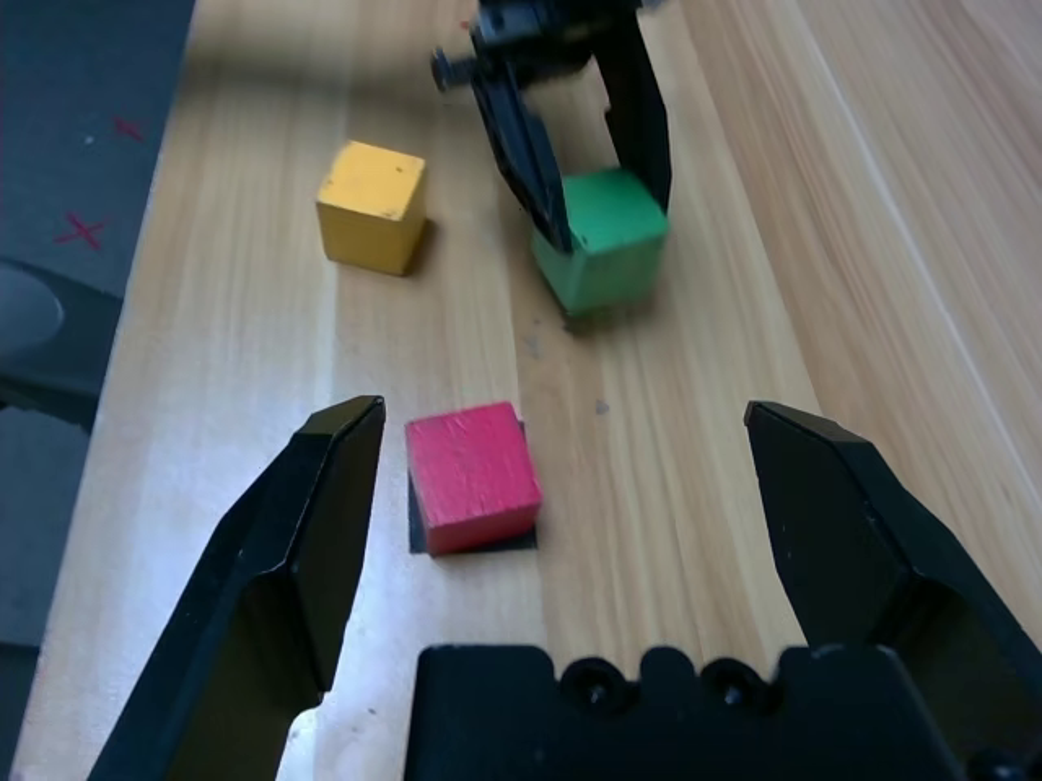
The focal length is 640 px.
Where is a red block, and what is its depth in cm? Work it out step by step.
Pixel: (471, 474)
Opposite edges: (458, 411), (490, 543)
Apparent size = sqrt((490 - 458)^2 + (543 - 411)^2) = 136 px
Physical size ≈ 5.1 cm
Distance from the camera = focal length * physical size / apparent size = 640 * 5.1 / 136 = 24.0 cm
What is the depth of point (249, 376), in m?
0.27
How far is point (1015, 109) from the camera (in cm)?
41.2
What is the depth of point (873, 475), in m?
0.09
